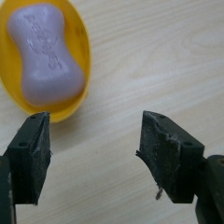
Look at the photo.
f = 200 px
**Report the depth value at the yellow oval dish @ (4, 70). Report lengths in m. Answer in a sentence.**
In this image, the depth of the yellow oval dish @ (4, 70) is roughly 0.144 meters.

**For my depth test, please say which of the soap @ (46, 53) and the point at (199, 90) is the farther object. Answer in a sentence.**
Of the soap @ (46, 53) and the point at (199, 90), the one farther from the camera is the point at (199, 90).

**Distance of the point at (108, 148) from the lens? Report lengths in m. Answer in a sentence.**
The depth of the point at (108, 148) is 0.193 meters.

**What's the distance from my viewpoint to the point at (218, 17)? Report lengths in m. Answer in a sentence.**
Measured from the camera, the point at (218, 17) is 0.276 meters away.

**Let me know the depth of the point at (39, 130). Report lengths in m. Answer in a sentence.**
The point at (39, 130) has a depth from the camera of 0.081 meters.

**What depth does the camera see the point at (69, 206) at? Report lengths in m. Answer in a sentence.**
The range from the camera to the point at (69, 206) is 0.169 meters.

